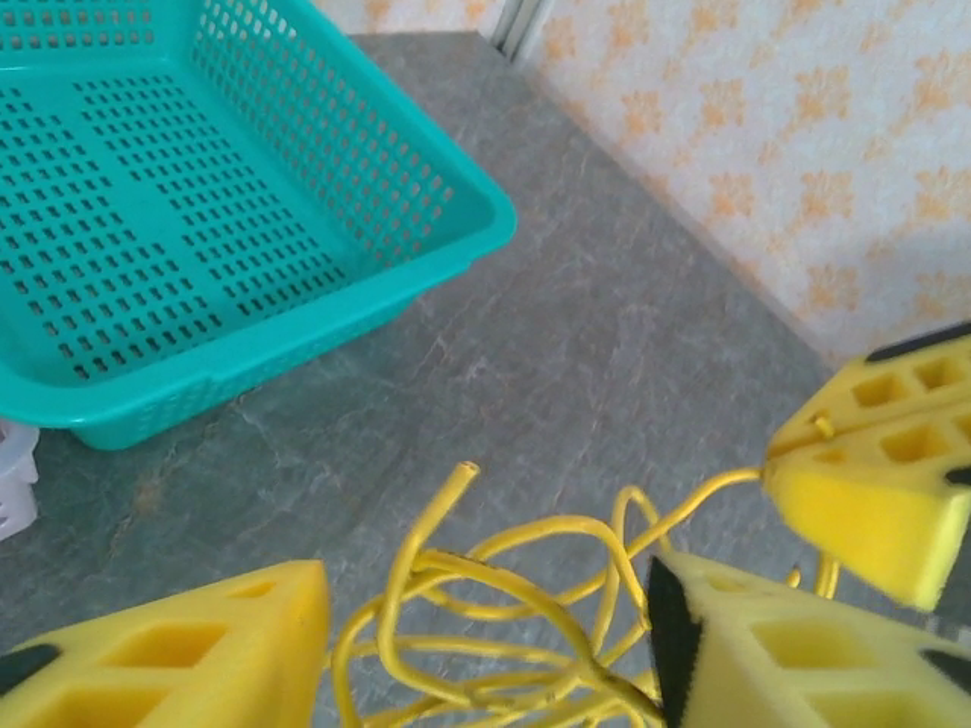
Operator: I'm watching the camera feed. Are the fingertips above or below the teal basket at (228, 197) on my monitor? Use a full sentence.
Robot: The fingertips appear below the teal basket at (228, 197) in the picture.
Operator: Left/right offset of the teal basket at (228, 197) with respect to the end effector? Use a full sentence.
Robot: Measured left/right from the fingertips, the teal basket sits 17.3 cm left.
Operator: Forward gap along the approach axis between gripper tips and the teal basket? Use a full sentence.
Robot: Depth-wise, along the approach, the teal basket lies in front of the fingers by 33.4 cm.
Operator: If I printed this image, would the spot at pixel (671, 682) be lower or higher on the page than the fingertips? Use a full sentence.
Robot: The spot at pixel (671, 682) is lower in the image.
